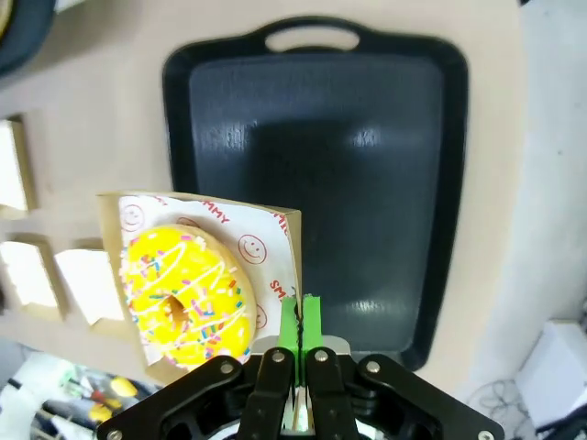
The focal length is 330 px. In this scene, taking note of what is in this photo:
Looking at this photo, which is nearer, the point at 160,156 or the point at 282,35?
the point at 282,35

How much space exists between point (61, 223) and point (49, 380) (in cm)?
60.6

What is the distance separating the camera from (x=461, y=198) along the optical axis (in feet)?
1.06

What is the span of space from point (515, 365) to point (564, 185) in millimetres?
1035

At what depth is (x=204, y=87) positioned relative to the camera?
0.30 metres

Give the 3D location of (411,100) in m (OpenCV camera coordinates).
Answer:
(0.108, -0.121, 0.288)

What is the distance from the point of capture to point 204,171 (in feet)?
1.10

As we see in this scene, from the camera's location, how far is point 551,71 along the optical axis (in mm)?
913

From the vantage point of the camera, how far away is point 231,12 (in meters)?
0.27

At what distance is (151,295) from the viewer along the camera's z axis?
16.3 centimetres

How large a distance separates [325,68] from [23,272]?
0.55 m

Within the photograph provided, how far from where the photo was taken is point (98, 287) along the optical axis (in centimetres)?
41.7

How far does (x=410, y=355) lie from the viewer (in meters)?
0.39

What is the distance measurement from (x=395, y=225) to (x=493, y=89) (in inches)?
7.01

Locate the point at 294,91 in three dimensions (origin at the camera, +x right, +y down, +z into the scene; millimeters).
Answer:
(-3, -128, 296)

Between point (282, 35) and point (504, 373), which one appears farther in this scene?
point (504, 373)

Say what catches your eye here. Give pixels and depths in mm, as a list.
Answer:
- paper-lined cardboard box (261, 225): 148 mm

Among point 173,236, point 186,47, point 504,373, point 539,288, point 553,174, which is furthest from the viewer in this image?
point 504,373
